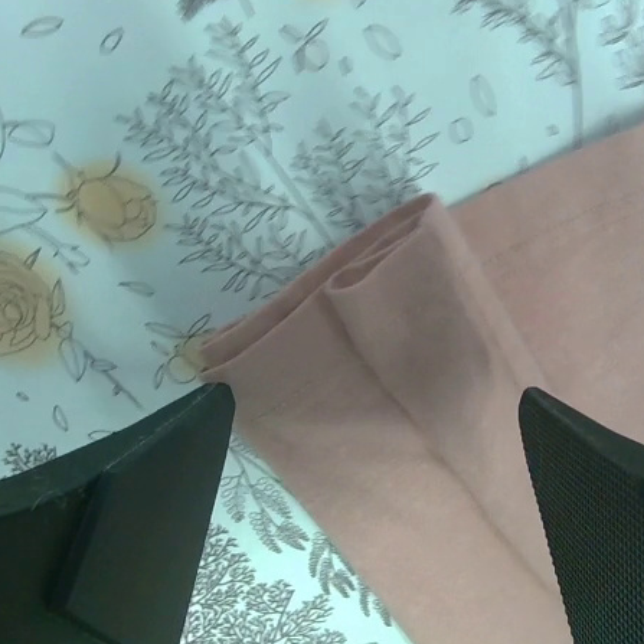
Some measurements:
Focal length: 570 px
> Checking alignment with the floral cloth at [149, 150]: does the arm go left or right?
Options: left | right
left
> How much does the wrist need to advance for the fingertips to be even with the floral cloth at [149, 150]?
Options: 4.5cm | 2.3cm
4.5cm
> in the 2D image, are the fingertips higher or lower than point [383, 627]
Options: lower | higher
higher
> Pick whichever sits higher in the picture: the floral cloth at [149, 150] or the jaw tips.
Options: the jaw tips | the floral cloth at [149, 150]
the floral cloth at [149, 150]
